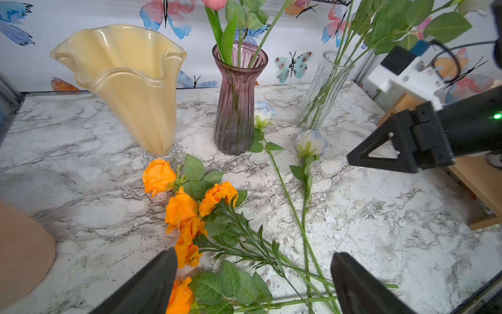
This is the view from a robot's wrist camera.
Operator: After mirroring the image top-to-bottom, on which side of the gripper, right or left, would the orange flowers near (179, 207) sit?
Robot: left
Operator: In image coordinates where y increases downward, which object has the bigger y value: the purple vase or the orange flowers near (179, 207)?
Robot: the orange flowers
